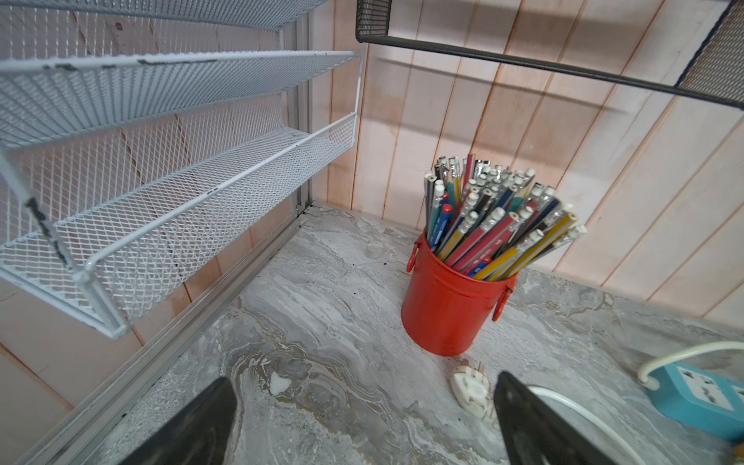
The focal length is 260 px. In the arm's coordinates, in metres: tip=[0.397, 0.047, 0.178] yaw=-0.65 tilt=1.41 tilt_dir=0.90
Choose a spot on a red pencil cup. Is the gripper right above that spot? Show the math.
Red pencil cup: at (446, 314)
Where the gripper would land: below the picture
Error right in the picture ≈ 0.093 m
Error up in the picture ≈ 0.119 m
Picture right, in the arm's axes = (cos(yaw), sin(yaw)) = (cos(-0.65), sin(-0.65)) = (0.796, -0.605)
Picture up, in the arm's axes = (-sin(yaw), cos(yaw)) = (0.605, 0.796)
Move = error right · picture right + error up · picture up = 0.093 · (0.796, -0.605) + 0.119 · (0.605, 0.796) = (0.146, 0.038) m
Goal = tip + move = (0.397, 0.047) + (0.146, 0.038) = (0.543, 0.085) m
Distance to move = √(0.146² + 0.038²) = 0.151 m
Lined up (within 0.02 m)? 0.151 ≥ 0.02, so no
